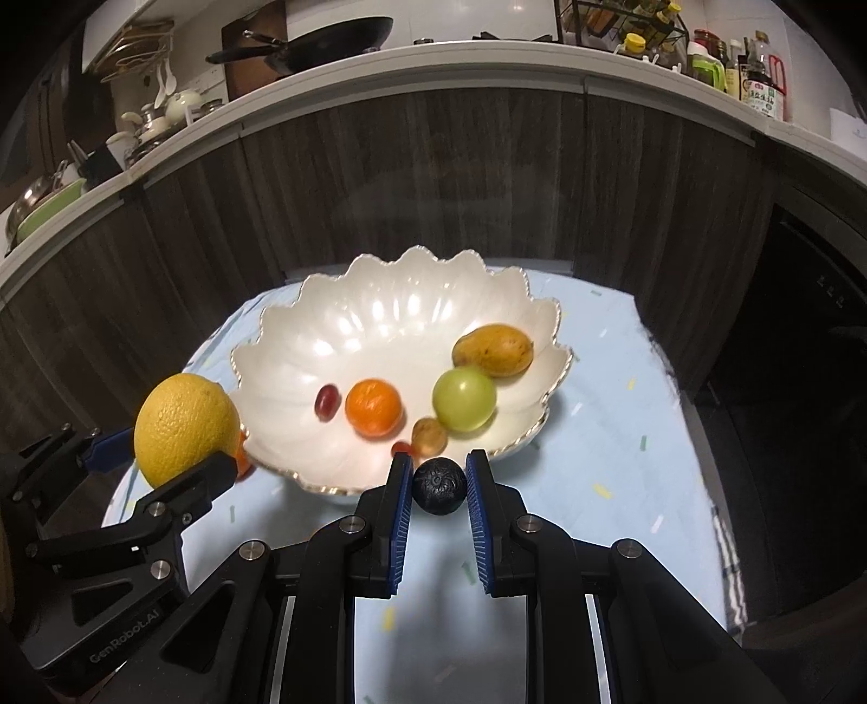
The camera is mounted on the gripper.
Moving the tangerine toward the light blue cloth near (623, 434): is that a move to the left or to the right in this view? Format: JSON -> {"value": "right"}
Relative to the red grape, which way is the green fruit near (464, 398) in the photo: right or left? Format: JSON -> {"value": "right"}
is a 2 cm opening between the fingers wide enough for the tangerine? Format: JSON -> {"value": false}
If the red grape stays put, which way does the mango go to reach it, right or left? Format: JSON -> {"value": "left"}
